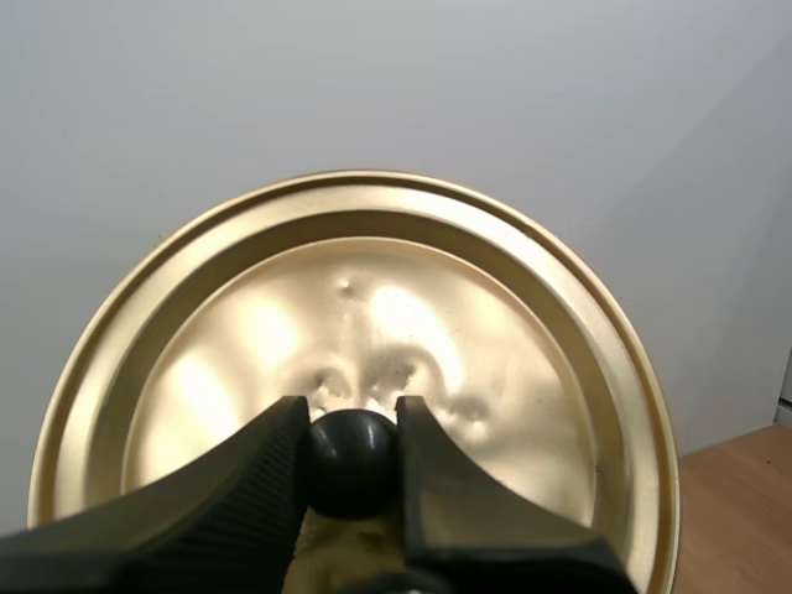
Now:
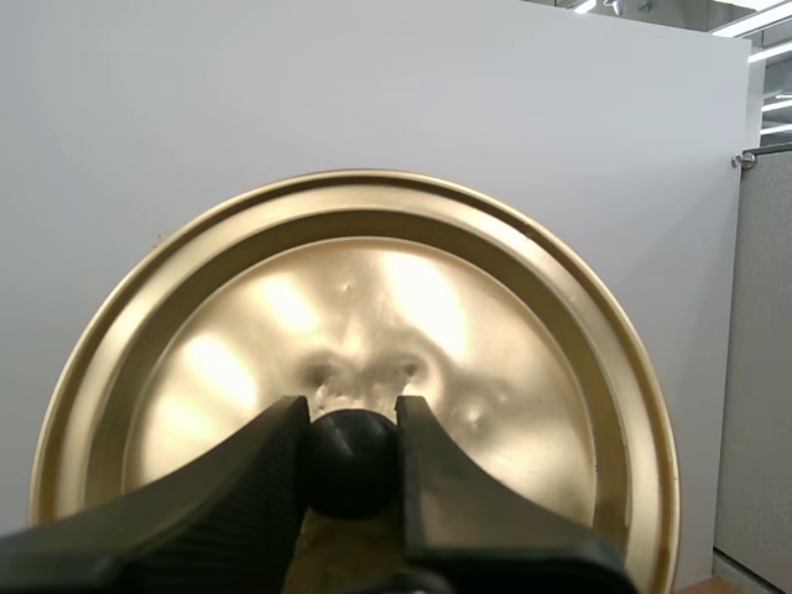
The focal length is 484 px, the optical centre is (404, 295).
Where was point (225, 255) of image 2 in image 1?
moved
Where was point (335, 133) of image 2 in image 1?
out of view
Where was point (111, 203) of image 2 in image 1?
[110, 34]
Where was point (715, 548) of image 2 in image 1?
[780, 398]
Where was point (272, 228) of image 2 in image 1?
moved
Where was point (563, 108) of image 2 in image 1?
out of view
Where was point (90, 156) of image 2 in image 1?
out of view
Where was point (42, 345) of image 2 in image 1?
[70, 213]
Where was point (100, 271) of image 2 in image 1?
[115, 122]
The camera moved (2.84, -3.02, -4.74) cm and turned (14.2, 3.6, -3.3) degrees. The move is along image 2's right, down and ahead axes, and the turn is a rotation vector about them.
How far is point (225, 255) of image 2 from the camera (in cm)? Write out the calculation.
Match in image 1: it moved, so can't triangulate
Depth by eye ≈ 14.9 cm
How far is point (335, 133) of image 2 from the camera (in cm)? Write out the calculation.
Match in image 1: out of view, so can't triangulate
Depth by eye ≈ 45.7 cm
